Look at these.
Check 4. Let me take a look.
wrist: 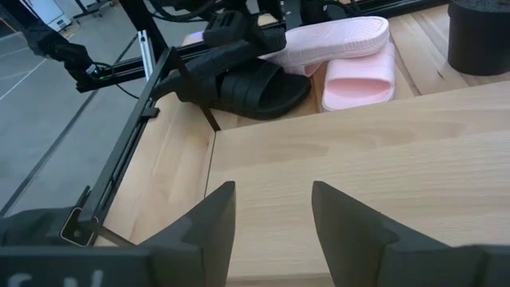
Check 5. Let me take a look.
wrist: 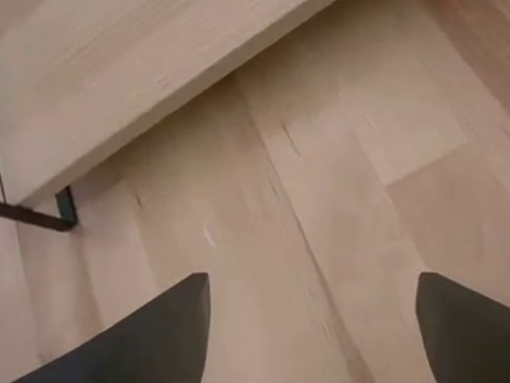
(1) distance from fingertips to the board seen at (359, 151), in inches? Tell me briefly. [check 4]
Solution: The board seen at (359, 151) is 8.1 inches away.
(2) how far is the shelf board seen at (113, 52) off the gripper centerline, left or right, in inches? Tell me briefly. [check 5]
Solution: It comes to 4.1 inches left.
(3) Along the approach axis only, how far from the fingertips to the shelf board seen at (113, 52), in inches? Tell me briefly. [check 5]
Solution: 6.9 inches along the approach axis.
